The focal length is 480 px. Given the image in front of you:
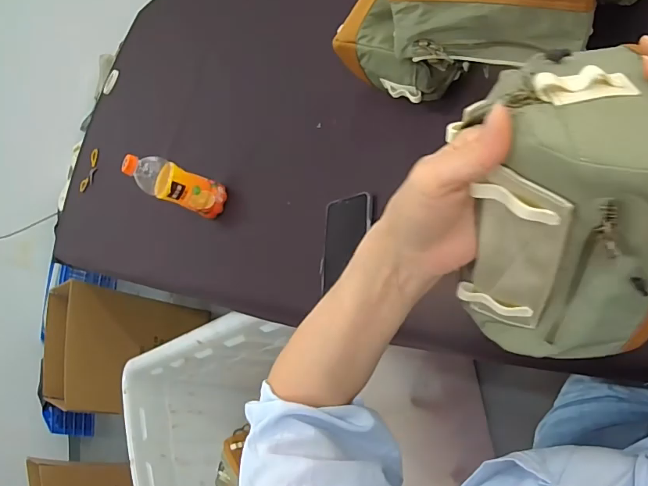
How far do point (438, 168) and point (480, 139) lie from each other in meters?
0.027

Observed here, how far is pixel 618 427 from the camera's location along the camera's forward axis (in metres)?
0.441

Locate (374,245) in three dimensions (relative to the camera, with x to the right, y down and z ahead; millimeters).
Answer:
(32, 1, 298)

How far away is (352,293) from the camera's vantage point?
32.5cm

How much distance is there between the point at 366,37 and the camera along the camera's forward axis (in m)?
0.533

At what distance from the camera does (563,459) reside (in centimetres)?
26.7

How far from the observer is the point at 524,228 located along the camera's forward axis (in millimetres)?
250

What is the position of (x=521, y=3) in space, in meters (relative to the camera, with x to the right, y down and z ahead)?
(0.162, -0.218, 0.366)

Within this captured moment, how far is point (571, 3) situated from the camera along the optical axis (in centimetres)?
35.0

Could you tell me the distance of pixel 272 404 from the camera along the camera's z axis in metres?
0.365

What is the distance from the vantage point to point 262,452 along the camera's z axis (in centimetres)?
32.8

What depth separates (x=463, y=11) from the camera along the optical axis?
15.59 inches

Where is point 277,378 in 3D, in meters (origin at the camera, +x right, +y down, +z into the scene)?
(-0.043, 0.108, 0.385)
